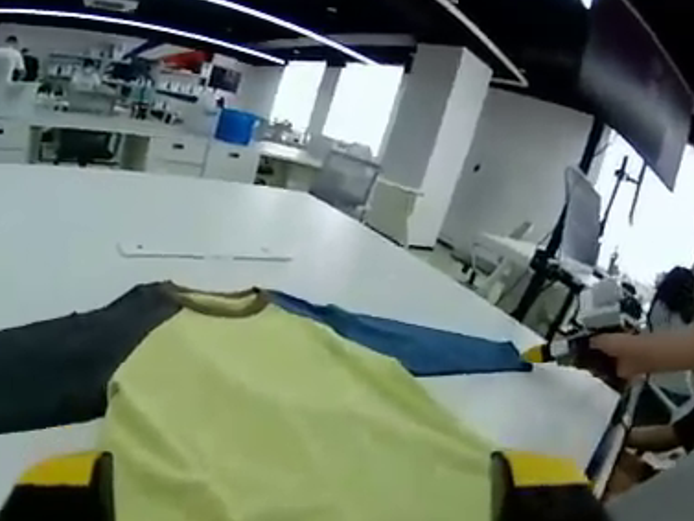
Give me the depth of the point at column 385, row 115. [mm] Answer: I'd say 5511 mm.
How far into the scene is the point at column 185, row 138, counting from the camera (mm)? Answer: Somewhere near 2289 mm.
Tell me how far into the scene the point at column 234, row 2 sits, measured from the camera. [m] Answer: It's 4.371 m away.
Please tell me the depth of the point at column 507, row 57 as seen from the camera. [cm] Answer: 404.7 cm.
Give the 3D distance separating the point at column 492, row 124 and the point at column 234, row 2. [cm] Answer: Roughly 397.1 cm in a straight line.
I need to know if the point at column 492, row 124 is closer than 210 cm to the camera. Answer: no
